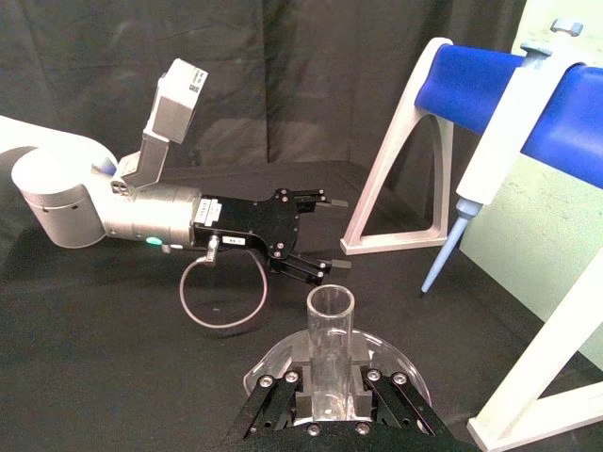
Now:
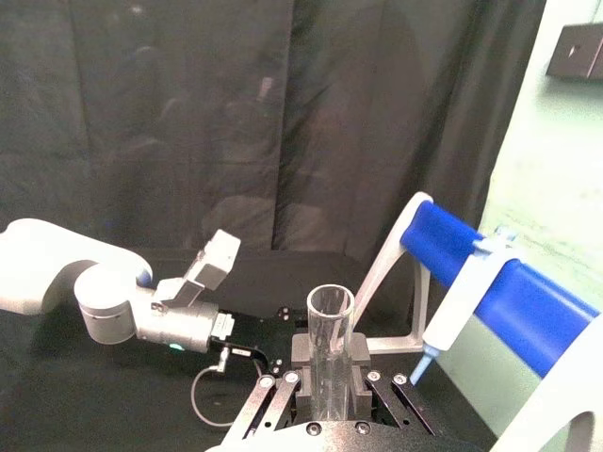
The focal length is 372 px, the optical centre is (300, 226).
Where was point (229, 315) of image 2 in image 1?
[215, 201]
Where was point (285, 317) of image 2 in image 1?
[284, 199]
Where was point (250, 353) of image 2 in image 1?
[244, 241]
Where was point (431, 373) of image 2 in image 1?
[456, 261]
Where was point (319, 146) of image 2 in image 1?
[309, 32]
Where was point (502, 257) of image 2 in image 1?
[562, 63]
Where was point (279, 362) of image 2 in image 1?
[280, 245]
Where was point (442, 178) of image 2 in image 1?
hidden
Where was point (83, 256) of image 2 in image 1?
[23, 143]
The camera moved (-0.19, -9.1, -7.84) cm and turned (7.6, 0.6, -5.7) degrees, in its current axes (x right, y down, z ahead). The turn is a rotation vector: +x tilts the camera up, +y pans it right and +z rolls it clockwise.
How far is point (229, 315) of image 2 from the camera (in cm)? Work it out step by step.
In image 1: (215, 201)
Lens distortion: small
With the camera's turn undone = (215, 201) rotated by (-7.6, -0.6, 5.7) degrees = (211, 242)
Disparity in y = 242 - 315 = -73 px
Pixels from centre = 242 - 226 = 16 px
Depth = (focal length * move down - pixels from centre * move ahead) / disparity = (372 * (-9.1) - 16 * (-7.84)) / (-73) = (-3385.2 - (-125.44)) / (-73) = -3259.76 / (-73) = 44.7 cm
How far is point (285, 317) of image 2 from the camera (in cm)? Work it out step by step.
In image 1: (284, 199)
Lens distortion: small
With the camera's turn undone = (284, 199) rotated by (-7.6, -0.6, 5.7) degrees = (280, 247)
Disparity in y = 247 - 317 = -70 px
Pixels from centre = 247 - 226 = 21 px
Depth = (focal length * move down - pixels from centre * move ahead) / disparity = (372 * (-9.1) - 21 * (-7.84)) / (-70) = (-3385.2 - (-164.64)) / (-70) = -3220.56 / (-70) = 46.0 cm
